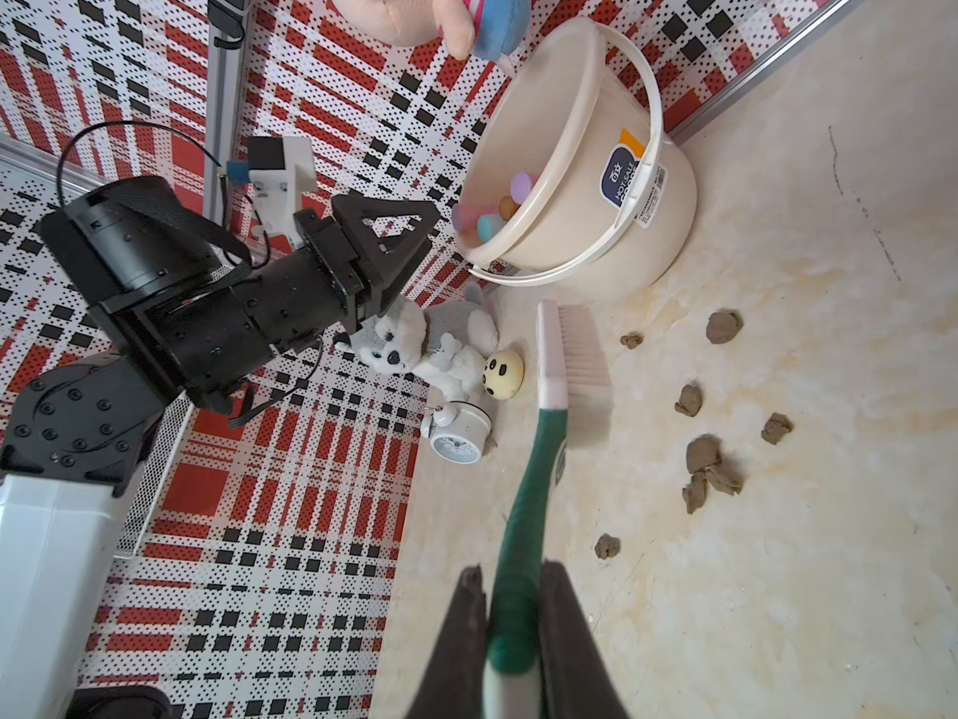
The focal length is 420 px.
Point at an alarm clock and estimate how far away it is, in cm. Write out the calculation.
Position in the image: (456, 426)
Opposite edges: (423, 419), (484, 440)
Span in the image = sqrt((484 - 423)^2 + (440 - 419)^2) = 65 px
Real span: about 9.3 cm
Depth = focal length * real span / span in the image = 420 * 9.3 / 65 = 60.1 cm
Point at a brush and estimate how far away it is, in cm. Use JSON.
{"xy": [574, 371], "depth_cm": 16.6}
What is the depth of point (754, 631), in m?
0.280
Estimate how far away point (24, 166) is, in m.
0.635
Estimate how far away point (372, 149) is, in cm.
60.4
